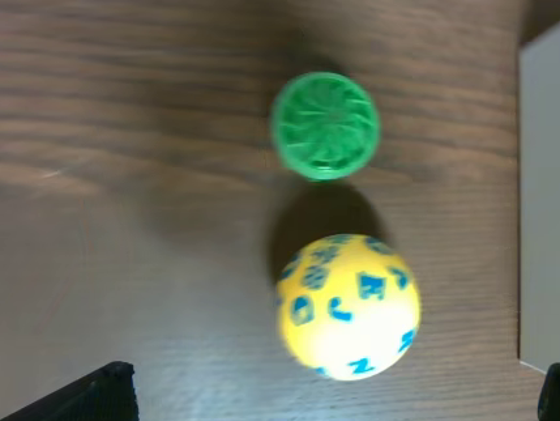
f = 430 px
If I'm looking through this camera, how far away is the blue-lettered yellow ball?
16.8 cm.
Can I get the width of the blue-lettered yellow ball?
About 6.1 cm across.
